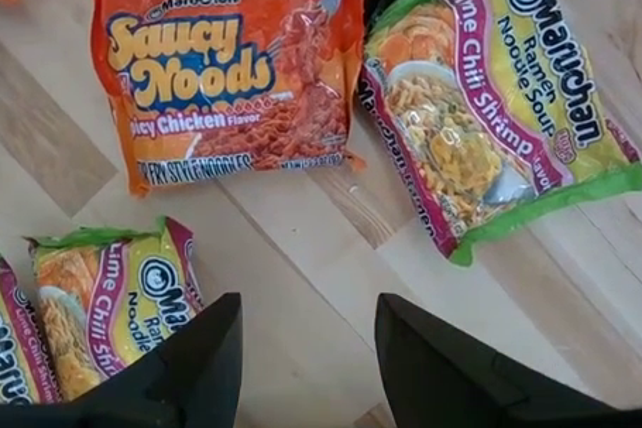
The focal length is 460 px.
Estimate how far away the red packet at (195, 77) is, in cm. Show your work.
Physical size ~ 13.7 cm
Opposite edges: (104, 88), (358, 59)
Size in the image = sqrt((358 - 104)**2 + (88 - 59)**2) = 256 px
Distance = focal length * physical size / size in the image = 460 * 13.7 / 256 = 24.6 cm
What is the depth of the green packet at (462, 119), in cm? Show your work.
Physical size ~ 11.0 cm
Opposite edges: (393, 156), (587, 55)
Size in the image = sqrt((587 - 393)**2 + (156 - 55)**2) = 219 px
Distance = focal length * physical size / size in the image = 460 * 11.0 / 219 = 23.1 cm
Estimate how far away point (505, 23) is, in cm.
23.5
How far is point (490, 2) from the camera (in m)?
0.234
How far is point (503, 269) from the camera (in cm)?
28.5
